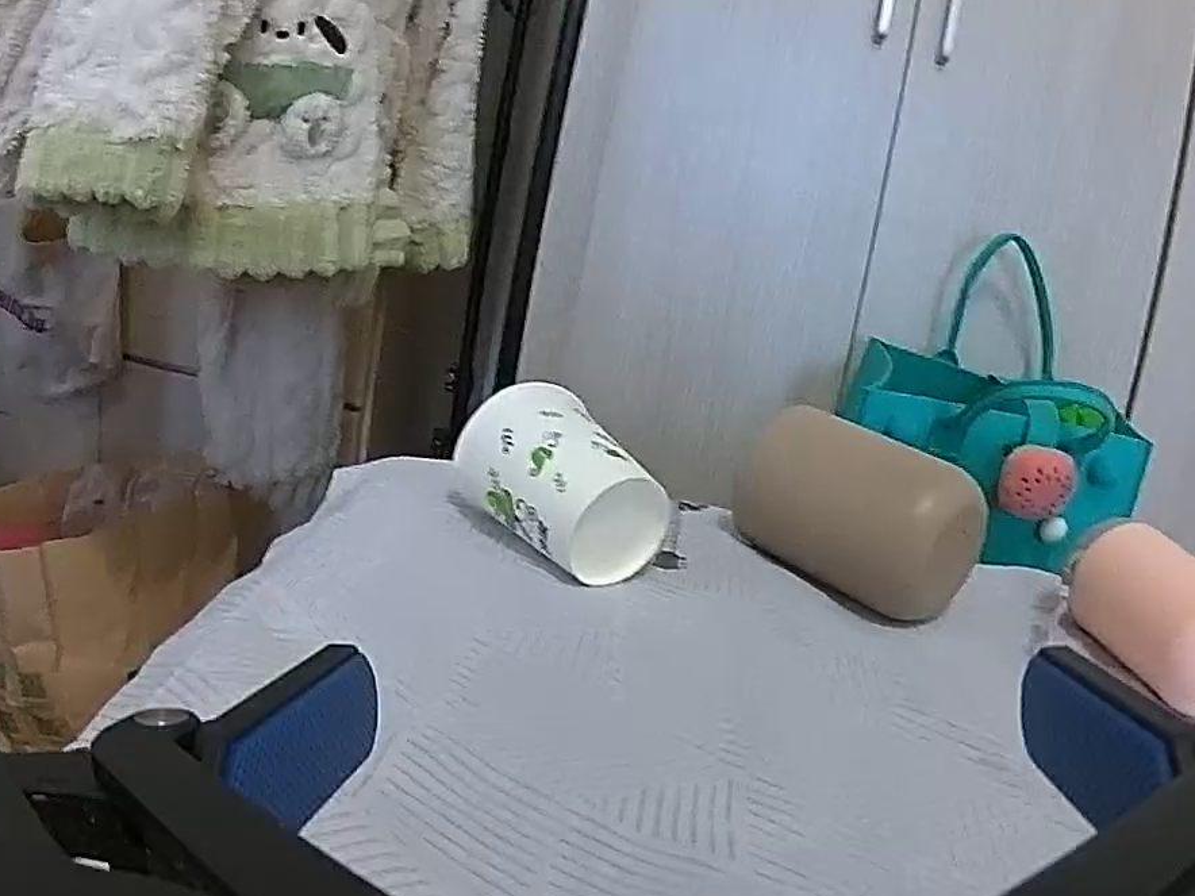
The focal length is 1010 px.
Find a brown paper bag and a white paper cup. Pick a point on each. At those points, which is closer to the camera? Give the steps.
Brown paper bag: pixel (64, 619), depth ≈ 81.2 cm
White paper cup: pixel (537, 460), depth ≈ 42.0 cm
Depths: 42.0 < 81.2
Answer: white paper cup
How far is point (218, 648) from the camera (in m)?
0.292
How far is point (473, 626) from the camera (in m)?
0.358
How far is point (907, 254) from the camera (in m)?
1.046
